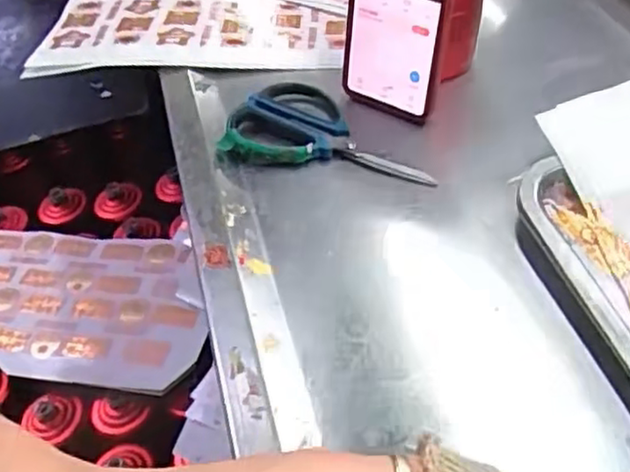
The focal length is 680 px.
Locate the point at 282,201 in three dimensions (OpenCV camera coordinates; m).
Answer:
(-0.023, -0.025, 0.482)

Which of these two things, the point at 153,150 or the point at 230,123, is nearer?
the point at 230,123

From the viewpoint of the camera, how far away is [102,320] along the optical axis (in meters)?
0.92

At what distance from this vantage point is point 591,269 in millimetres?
402

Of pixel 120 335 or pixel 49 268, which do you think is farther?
pixel 49 268

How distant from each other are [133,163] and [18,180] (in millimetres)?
202

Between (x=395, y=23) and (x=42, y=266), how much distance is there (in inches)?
27.80

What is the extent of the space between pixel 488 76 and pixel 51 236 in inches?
27.94

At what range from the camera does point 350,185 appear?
1.574 feet

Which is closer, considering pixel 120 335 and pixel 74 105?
pixel 120 335

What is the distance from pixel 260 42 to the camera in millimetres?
614

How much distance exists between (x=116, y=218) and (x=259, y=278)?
0.73m

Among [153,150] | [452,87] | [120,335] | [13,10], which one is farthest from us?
[13,10]

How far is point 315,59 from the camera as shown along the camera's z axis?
0.60 m

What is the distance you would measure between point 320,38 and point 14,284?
2.018 feet

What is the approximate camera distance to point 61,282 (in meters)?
0.97

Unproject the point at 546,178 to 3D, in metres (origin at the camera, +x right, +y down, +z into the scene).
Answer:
(0.155, -0.038, 0.442)

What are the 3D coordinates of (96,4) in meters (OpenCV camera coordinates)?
(-0.209, -0.222, 0.653)

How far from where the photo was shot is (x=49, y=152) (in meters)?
1.19

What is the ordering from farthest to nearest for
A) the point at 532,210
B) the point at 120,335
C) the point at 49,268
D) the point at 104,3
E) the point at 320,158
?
the point at 49,268 > the point at 120,335 > the point at 104,3 > the point at 320,158 > the point at 532,210

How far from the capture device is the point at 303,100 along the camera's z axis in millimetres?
534

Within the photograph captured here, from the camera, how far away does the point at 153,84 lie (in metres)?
1.15

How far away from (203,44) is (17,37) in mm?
1062
